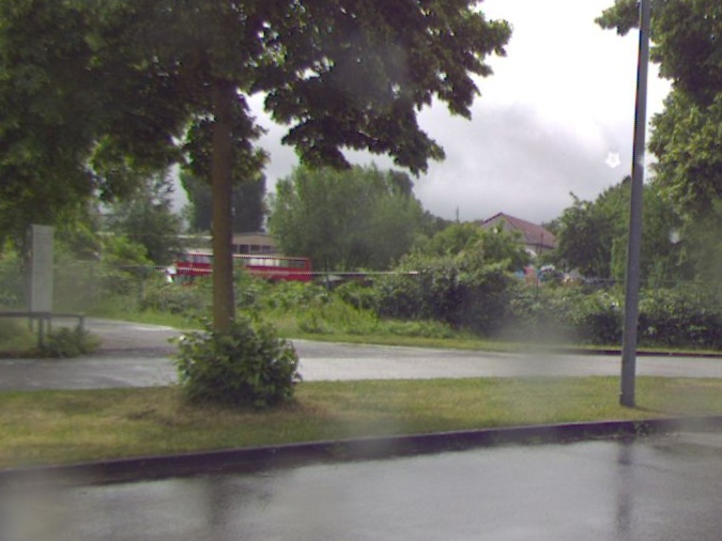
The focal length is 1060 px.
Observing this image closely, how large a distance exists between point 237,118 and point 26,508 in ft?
24.9

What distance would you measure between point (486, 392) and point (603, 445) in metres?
4.37

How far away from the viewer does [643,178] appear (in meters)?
13.6

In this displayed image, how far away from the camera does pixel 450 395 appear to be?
1434cm

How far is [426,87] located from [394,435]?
519 cm

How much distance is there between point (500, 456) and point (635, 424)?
111 inches

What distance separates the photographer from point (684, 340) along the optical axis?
1140 inches

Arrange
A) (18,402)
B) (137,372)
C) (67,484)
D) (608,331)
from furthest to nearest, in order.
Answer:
(608,331) → (137,372) → (18,402) → (67,484)

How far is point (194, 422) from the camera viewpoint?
11.0 metres

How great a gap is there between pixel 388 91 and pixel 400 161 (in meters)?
2.05

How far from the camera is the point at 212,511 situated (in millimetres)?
12007

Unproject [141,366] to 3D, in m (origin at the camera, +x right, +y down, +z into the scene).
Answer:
(-3.15, 1.38, 16.65)

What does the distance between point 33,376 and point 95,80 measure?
484 centimetres

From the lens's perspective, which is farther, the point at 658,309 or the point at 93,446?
the point at 658,309

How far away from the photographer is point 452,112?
14867mm

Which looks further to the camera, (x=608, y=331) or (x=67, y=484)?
(x=608, y=331)

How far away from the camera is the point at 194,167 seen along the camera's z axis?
14.1m

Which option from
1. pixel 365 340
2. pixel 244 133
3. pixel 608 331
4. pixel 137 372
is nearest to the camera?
pixel 244 133

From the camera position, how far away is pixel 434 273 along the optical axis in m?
30.7

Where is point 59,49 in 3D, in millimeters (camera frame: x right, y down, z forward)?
(-2870, -2073, 11280)

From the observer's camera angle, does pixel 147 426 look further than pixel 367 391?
No

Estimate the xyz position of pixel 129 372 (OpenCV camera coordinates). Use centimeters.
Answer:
(-318, 141, 1591)

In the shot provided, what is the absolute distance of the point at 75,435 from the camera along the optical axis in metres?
10.1
